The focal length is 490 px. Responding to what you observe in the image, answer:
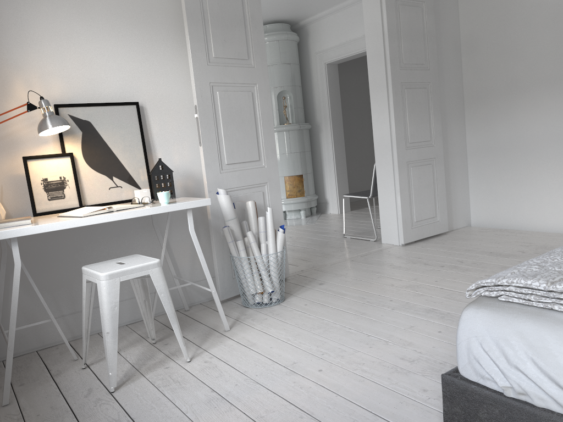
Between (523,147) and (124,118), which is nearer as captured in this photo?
(124,118)

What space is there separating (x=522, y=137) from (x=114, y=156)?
3.70 meters

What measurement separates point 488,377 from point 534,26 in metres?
4.10

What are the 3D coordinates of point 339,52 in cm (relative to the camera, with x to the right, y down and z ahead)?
(78, -211, 655)

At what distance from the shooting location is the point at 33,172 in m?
2.69

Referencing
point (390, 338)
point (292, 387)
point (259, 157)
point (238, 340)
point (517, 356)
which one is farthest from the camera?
point (259, 157)

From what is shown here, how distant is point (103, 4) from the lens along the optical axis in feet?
9.71

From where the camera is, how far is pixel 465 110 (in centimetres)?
505

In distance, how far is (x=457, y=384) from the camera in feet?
4.44

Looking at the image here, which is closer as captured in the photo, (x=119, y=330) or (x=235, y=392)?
(x=235, y=392)

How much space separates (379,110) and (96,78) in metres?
2.56

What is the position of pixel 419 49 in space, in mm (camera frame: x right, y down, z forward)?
(1277, -1481, 4521)

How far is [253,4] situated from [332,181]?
3854 millimetres

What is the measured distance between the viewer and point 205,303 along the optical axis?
3.38 meters

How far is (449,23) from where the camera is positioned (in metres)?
4.87

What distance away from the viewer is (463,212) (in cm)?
511

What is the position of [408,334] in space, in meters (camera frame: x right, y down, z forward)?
(0.65, 0.64, 2.49)

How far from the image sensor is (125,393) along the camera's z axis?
2.17 metres

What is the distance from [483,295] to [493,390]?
0.26m

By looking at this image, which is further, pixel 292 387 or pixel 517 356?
pixel 292 387

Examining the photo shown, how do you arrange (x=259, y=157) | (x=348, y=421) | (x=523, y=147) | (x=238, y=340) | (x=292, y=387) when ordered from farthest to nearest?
(x=523, y=147) → (x=259, y=157) → (x=238, y=340) → (x=292, y=387) → (x=348, y=421)

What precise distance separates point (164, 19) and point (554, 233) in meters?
3.75

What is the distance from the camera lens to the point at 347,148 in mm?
8219
